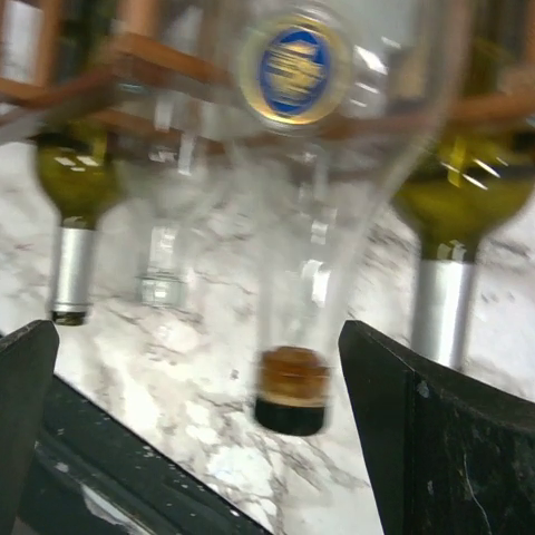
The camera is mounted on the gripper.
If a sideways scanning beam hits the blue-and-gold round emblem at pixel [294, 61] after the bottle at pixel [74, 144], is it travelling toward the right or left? right
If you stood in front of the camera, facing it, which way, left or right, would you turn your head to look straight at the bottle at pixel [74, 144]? right
